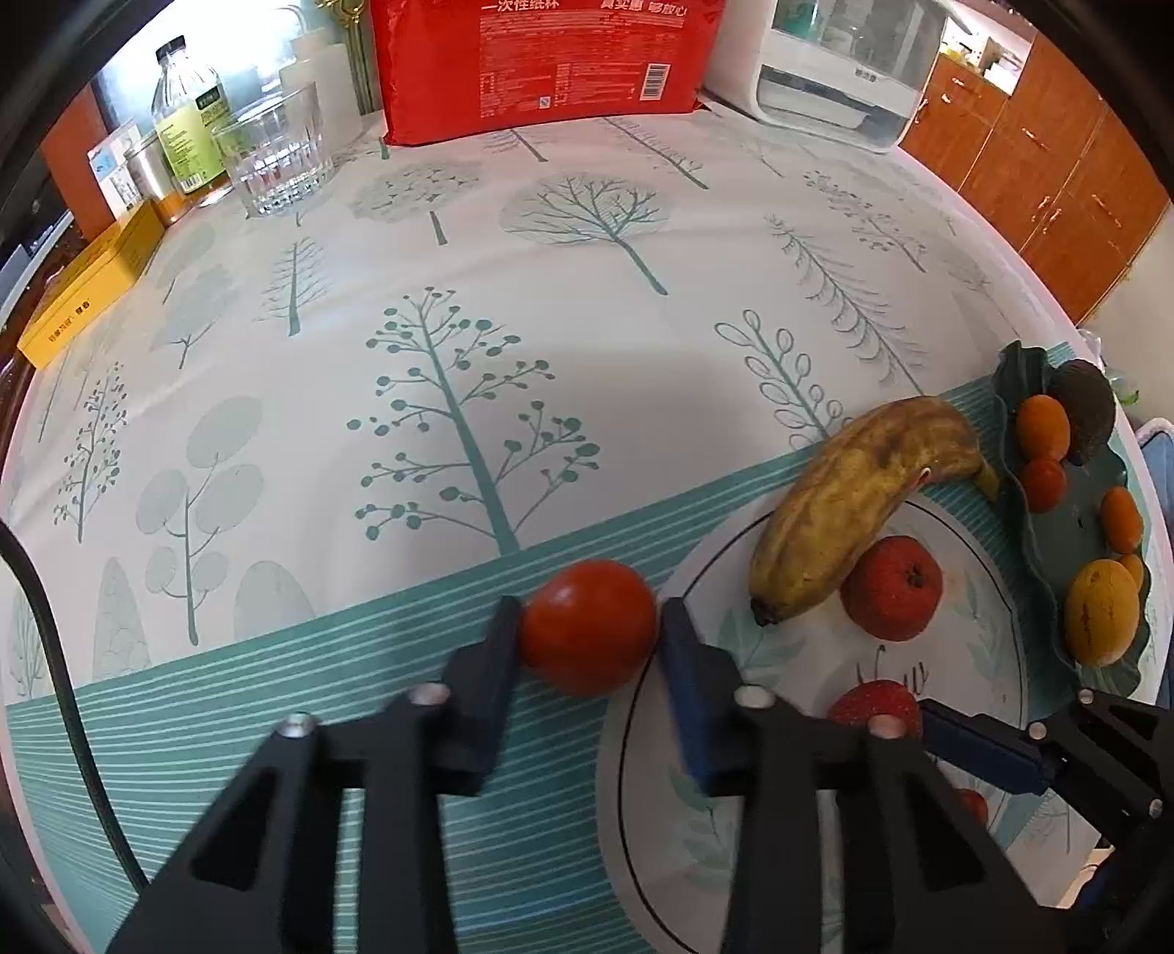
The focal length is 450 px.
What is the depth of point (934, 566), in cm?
11.4
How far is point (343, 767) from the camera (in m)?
0.065
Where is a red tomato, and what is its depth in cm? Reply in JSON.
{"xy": [588, 627], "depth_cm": 10.4}
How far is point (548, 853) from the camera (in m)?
0.101
